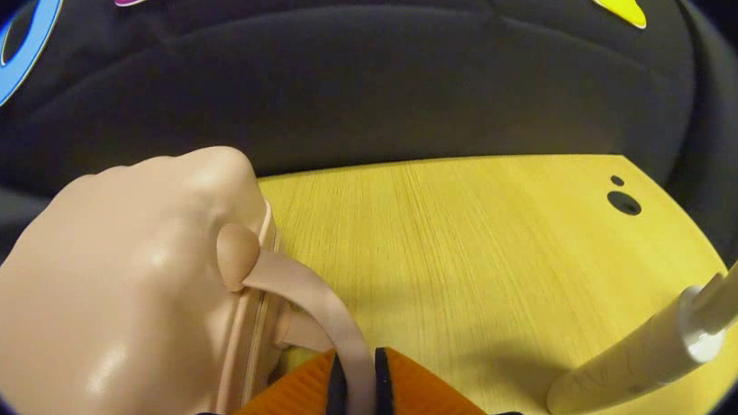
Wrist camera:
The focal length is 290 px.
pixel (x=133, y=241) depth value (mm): 100
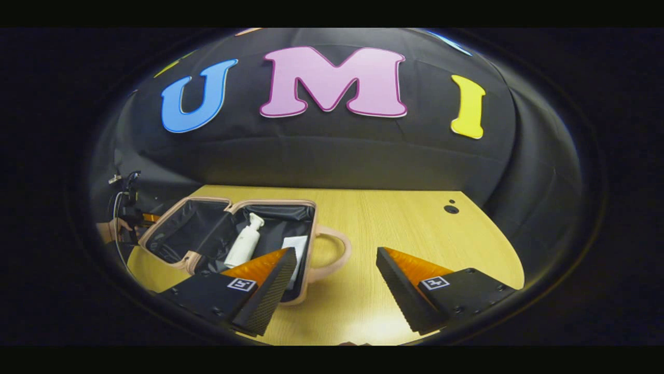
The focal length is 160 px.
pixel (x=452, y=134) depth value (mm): 324
